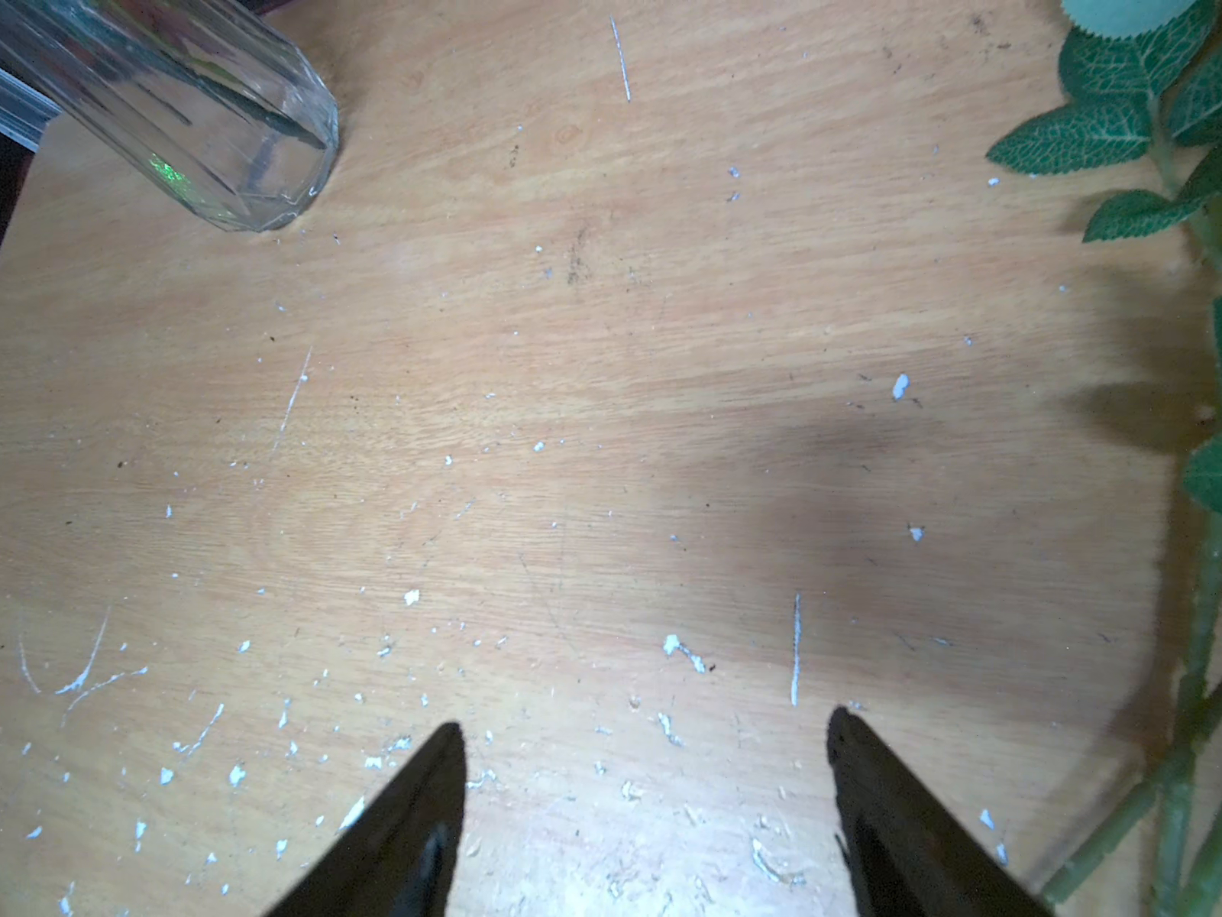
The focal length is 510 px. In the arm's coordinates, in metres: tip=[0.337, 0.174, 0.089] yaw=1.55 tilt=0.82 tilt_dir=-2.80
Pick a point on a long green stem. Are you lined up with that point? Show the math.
Long green stem: at (1184, 791)
Spot straight below the gripper: (726, 692)
Offset right in the picture ≈ 0.111 m
Offset up in the picture ≈ -0.015 m
Picture right, in the arm's axes = (cos(yaw), sin(yaw)) = (cos(1.55), sin(1.55)) = (0.021, 1.000)
Picture up, in the arm's axes = (-sin(yaw), cos(yaw)) = (-1.000, 0.021)
Move = offset right · picture right + offset up · picture up = 0.111 · (0.021, 1.000) + (-0.015) · (-1.000, 0.021) = (0.017, 0.111) m
Target = tip + move = (0.337, 0.174) + (0.017, 0.111) = (0.354, 0.285) m
Distance to move = √(0.017² + 0.111²) = 0.112 m
Lined up (within 0.02 m)? 0.112 ≥ 0.02, so no
